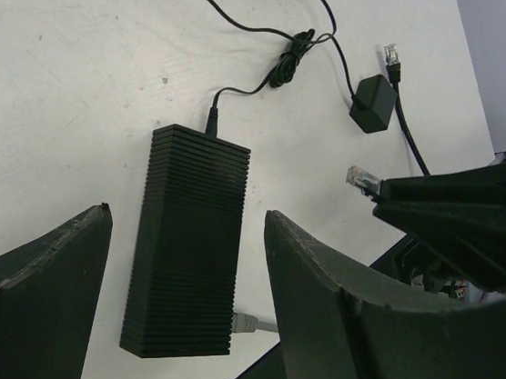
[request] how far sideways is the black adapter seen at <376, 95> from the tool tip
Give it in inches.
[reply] 7.1 in right
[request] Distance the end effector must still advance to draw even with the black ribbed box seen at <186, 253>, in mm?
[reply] roughly 33 mm
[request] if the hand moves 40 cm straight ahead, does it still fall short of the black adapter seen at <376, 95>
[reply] no
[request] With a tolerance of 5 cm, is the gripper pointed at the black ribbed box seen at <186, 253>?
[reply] no
